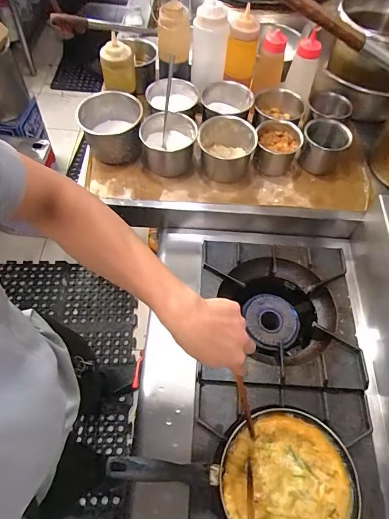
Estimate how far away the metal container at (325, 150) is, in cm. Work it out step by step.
Opposite edges: (325, 118), (325, 175)
Physical span ≈ 12.7 cm
Span in the image = 175 - 118 = 57 px
Focal length ≈ 370 px
Depth = focal length · physical span / span in the image = 370 · 12.7 / 57 = 82.4 cm
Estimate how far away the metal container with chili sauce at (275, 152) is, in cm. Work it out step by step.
Opposite edges: (276, 120), (276, 177)
Physical span ≈ 12.5 cm
Span in the image = 177 - 120 = 57 px
Depth = focal length · physical span / span in the image = 370 · 12.5 / 57 = 81.1 cm
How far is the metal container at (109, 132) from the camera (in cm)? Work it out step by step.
Opposite edges: (109, 90), (109, 165)
Physical span ≈ 16.3 cm
Span in the image = 165 - 90 = 75 px
Depth = focal length · physical span / span in the image = 370 · 16.3 / 75 = 80.4 cm
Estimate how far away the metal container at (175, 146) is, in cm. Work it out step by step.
Opposite edges: (168, 112), (168, 178)
Physical span ≈ 14.3 cm
Span in the image = 178 - 112 = 66 px
Depth = focal length · physical span / span in the image = 370 · 14.3 / 66 = 80.2 cm
